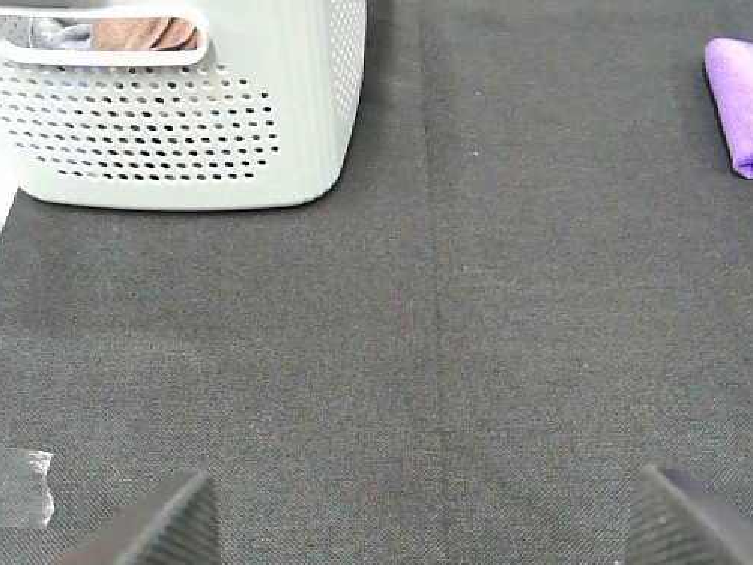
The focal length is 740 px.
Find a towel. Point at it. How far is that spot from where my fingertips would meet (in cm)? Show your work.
Where the fingertips would meet: at (422, 522), depth: about 12.1 cm
Towel: at (116, 33), depth: about 35.5 cm
Forward = object depth - fingertip depth = 35.5 - 12.1 = 23.4 cm
Right of the fingertips: about -14.5 cm
Down from the fingertips: about -17.1 cm
Straight-line distance = sqrt(forward^2 + right^2 + down^2) = sqrt(23.4^2 + (-14.5)^2 + (-17.1)^2) = 32.4 cm
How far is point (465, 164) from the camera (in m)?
0.487
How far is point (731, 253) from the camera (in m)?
0.440
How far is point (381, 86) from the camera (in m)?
0.539
